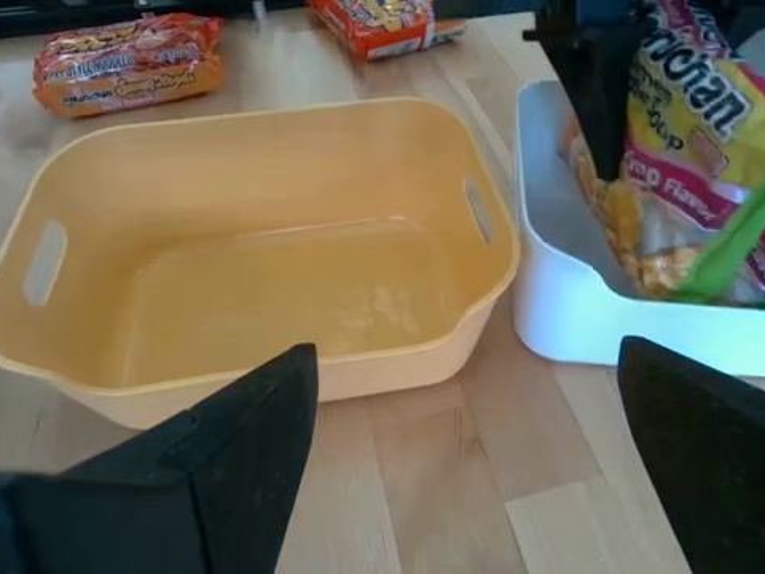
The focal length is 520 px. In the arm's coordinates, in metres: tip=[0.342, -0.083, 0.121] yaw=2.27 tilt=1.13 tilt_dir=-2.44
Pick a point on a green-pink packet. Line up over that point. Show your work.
Green-pink packet: at (686, 144)
Where the gripper would land: (441, 568)
Gap right in the image: about 0.096 m
Gap up in the image: about 0.117 m
Image right, in the arm's axes = (cos(yaw), sin(yaw)) = (cos(2.27), sin(2.27)) = (-0.644, 0.765)
Image up, in the arm's axes = (-sin(yaw), cos(yaw)) = (-0.765, -0.644)
Move = gap right * image right + gap up * image up = 0.096 * (-0.644, 0.765) + 0.117 * (-0.765, -0.644) = (-0.151, -0.002) m
Target = tip + move = (0.342, -0.083) + (-0.151, -0.002) = (0.191, -0.085) m
Distance to move = sqrt((-0.151)^2 + (-0.002)^2) = 0.151 m
Already lined up (within 0.02 m)? 0.151 >= 0.02, so no
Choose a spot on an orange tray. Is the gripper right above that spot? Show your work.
Orange tray: at (222, 136)
Where the gripper would land: (441, 568)
Gap right in the image: about -0.110 m
Gap up in the image: about 0.183 m
Image right, in the arm's axes = (cos(yaw), sin(yaw)) = (cos(2.27), sin(2.27)) = (-0.644, 0.765)
Image up, in the arm's axes = (-sin(yaw), cos(yaw)) = (-0.765, -0.644)
Move = gap right * image right + gap up * image up = -0.110 * (-0.644, 0.765) + 0.183 * (-0.765, -0.644) = (-0.069, -0.202) m
Target = tip + move = (0.342, -0.083) + (-0.069, -0.202) = (0.273, -0.285) m
Distance to move = sqrt((-0.069)^2 + (-0.202)^2) = 0.213 m
Lined up (within 0.02 m)? 0.213 >= 0.02, so no
